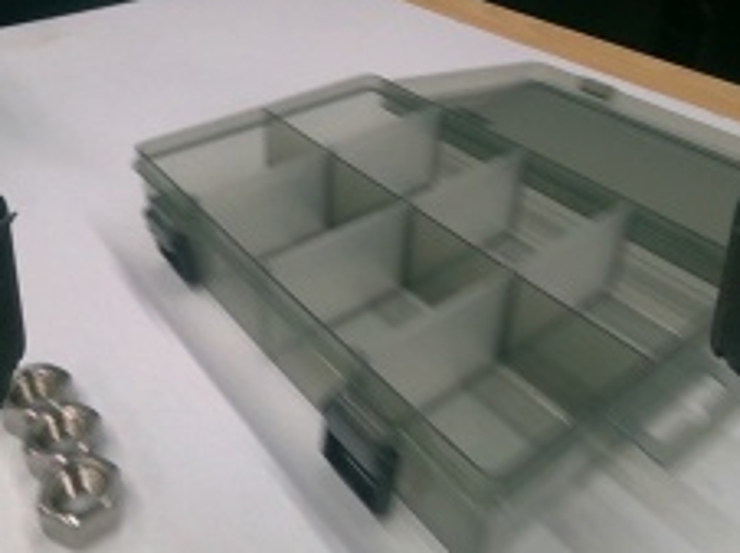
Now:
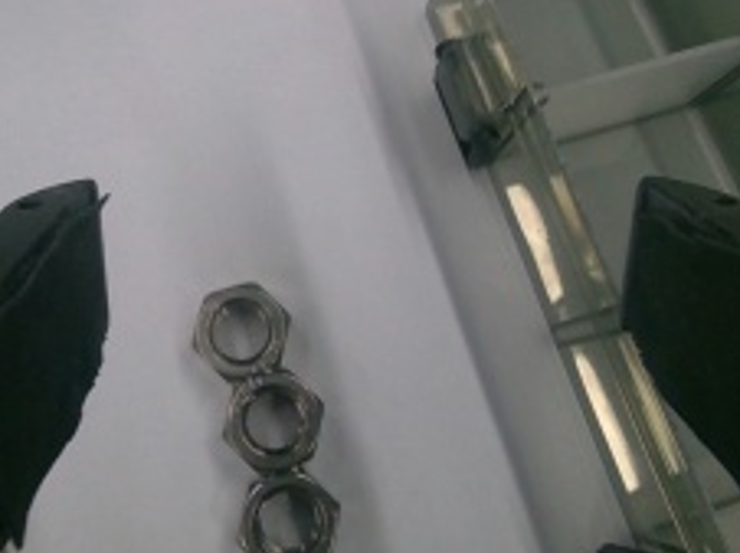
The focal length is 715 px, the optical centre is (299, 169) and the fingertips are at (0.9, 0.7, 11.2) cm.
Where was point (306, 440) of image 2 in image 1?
[88, 428]
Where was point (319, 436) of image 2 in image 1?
[99, 432]
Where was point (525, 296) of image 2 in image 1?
[244, 342]
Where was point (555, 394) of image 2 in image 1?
[274, 384]
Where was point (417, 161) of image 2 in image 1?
[158, 296]
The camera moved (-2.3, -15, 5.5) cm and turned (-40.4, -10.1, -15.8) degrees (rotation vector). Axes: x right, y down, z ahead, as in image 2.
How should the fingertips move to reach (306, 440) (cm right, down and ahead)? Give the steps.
In image 1: (88, 428)
Lens distortion: small
Without the rotation = (88, 428) rotated by (40.4, 10.1, 15.8) degrees = (230, -144)
Parallax in y = -144 − 440 = -584 px
Pixels from centre = -144 − 169 = -313 px
Depth = (focal length × move down − pixels from centre × move ahead) ÷ parallax = (715 × (-15) − (-313) × 5.5) ÷ (-584) = (-10725 − (-1721.5)) ÷ (-584) = -9003.5 ÷ (-584) = 15.4 cm
Right of the camera = (x − centre x) × depth ÷ focal length = (306 − 299) × 15.4 ÷ 715 = 0.2 cm
Down from the camera = (y − centre y) × depth ÷ focal length = (440 − 169) × 15.4 ÷ 715 = 5.8 cm
From the fingertips = (right, down, depth) − fingertips = (0.2, 5.8, 15.4) − (0.9, 0.7, 11.2) = (-0.7, 5.1, 4.2) cm
If I closed now, would that point be between the fingertips? no
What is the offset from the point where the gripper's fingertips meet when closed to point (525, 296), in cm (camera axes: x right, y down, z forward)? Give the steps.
In image 1: (244, 342)
Lens distortion: small
Without the rotation = (244, 342) rotated by (40.4, 10.1, 15.8) degrees = (403, -192)
Parallax in y = -192 − 296 = -488 px
Pixels from centre = -192 − 169 = -361 px
Depth = (focal length × move down − pixels from centre × move ahead) ÷ parallax = (715 × (-15) − (-361) × 5.5) ÷ (-488) = (-10725 − (-1985.5)) ÷ (-488) = -8739.5 ÷ (-488) = 17.9 cm
Right of the camera = (x − centre x) × depth ÷ focal length = (525 − 299) × 17.9 ÷ 715 = 5.7 cm
Down from the camera = (y − centre y) × depth ÷ focal length = (296 − 169) × 17.9 ÷ 715 = 3.2 cm
From the fingertips = (right, down, depth) − fingertips = (5.7, 3.2, 17.9) − (0.9, 0.7, 11.2) = (4.8, 2.5, 6.7) cm
If I closed now, would that point be between the fingertips? no
